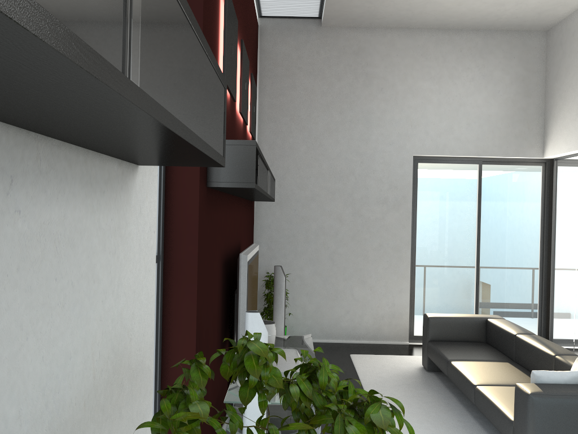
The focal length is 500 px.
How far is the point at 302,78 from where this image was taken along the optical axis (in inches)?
281

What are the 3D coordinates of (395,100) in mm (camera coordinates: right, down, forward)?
(1518, -1654, 7139)

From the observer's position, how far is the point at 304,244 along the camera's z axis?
23.5ft

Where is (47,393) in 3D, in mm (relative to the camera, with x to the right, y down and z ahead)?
(-547, 399, 1132)

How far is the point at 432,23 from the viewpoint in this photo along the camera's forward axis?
693 centimetres

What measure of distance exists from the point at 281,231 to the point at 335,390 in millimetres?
5762

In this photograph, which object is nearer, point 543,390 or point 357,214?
point 543,390

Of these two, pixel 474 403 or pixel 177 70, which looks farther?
pixel 474 403

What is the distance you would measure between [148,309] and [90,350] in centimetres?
55

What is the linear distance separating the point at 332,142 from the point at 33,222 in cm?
629

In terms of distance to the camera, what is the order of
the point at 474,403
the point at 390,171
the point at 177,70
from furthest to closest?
1. the point at 390,171
2. the point at 474,403
3. the point at 177,70

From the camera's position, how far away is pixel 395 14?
6.67 metres

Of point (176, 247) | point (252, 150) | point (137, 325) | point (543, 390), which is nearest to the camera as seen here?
point (137, 325)

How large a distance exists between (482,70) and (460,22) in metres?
0.74

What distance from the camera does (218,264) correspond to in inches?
148

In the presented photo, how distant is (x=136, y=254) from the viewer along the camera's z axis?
5.77 ft

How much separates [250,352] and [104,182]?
0.65 m

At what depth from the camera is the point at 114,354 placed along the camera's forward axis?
61.5 inches

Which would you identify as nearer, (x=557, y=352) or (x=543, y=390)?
(x=543, y=390)

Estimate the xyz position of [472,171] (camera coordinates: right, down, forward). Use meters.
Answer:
(2.65, -0.66, 7.24)

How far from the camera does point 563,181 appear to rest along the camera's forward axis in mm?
6897

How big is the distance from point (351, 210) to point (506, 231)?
2.28 meters

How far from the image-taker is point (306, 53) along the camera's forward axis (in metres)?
7.14
